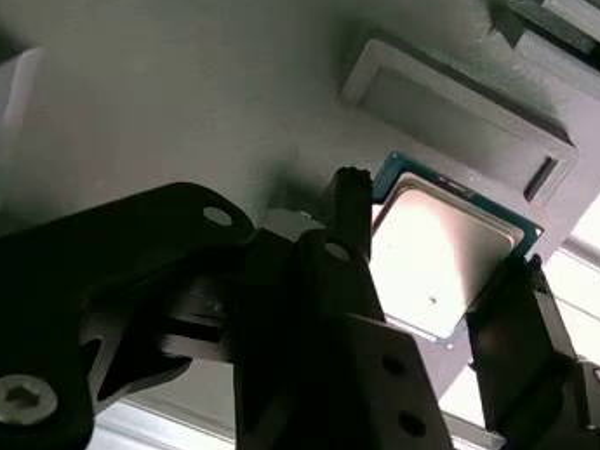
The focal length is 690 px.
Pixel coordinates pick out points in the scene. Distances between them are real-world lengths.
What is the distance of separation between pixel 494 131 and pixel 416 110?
0.78 inches

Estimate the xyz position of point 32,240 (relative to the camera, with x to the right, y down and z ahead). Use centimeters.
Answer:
(-3.4, 0.2, 9.3)

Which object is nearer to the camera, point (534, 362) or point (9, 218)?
point (534, 362)

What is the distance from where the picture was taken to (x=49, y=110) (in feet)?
0.599

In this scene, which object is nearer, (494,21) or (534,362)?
(534,362)

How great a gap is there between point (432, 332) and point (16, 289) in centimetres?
9.7

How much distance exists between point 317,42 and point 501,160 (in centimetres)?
5.3

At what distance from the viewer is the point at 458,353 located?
20.9cm

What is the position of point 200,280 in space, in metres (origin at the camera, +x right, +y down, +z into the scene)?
(-0.015, 0.009, 0.110)

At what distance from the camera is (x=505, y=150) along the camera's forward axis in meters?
0.167

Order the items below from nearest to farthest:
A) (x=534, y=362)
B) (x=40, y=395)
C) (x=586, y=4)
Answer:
(x=40, y=395), (x=534, y=362), (x=586, y=4)

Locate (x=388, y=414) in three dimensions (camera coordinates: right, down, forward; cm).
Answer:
(1.0, 2.2, 7.6)

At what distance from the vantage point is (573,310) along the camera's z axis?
0.671 feet

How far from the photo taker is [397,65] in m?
0.160

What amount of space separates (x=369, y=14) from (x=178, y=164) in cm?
6.2

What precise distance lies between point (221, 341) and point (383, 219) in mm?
45

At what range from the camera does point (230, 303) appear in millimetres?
115

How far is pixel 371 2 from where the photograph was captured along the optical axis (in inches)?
6.39

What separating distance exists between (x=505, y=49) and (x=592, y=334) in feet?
0.324

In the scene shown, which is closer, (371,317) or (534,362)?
(371,317)

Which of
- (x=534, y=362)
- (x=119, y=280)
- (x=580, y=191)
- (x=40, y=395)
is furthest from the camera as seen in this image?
(x=580, y=191)

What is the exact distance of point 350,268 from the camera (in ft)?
0.371

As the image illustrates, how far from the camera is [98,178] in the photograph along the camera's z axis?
19.0cm
